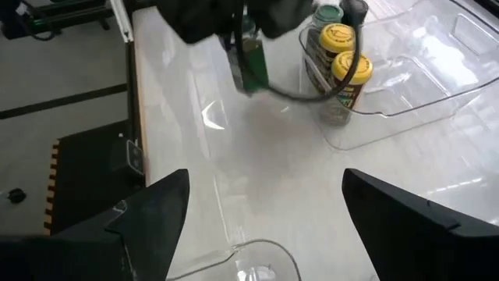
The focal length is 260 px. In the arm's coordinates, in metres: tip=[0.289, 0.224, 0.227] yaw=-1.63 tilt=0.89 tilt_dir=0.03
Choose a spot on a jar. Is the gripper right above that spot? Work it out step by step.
Jar: at (335, 112)
Spot straight below the gripper: (277, 252)
Gap right in the image ≈ 0.096 m
Gap up in the image ≈ 0.185 m
Image right, in the arm's axes = (cos(yaw), sin(yaw)) = (cos(-1.63), sin(-1.63)) = (-0.059, -0.998)
Image up, in the arm's axes = (-sin(yaw), cos(yaw)) = (0.998, -0.059)
Move = gap right × image right + gap up × image up = 0.096 × (-0.059, -0.998) + 0.185 × (0.998, -0.059) = (0.179, -0.107) m
Goal = tip + move = (0.289, 0.224) + (0.179, -0.107) = (0.468, 0.117) m
Distance to move = √(0.179² + (-0.107)²) = 0.209 m
Lined up (within 0.02 m)? 0.209 ≥ 0.02, so no
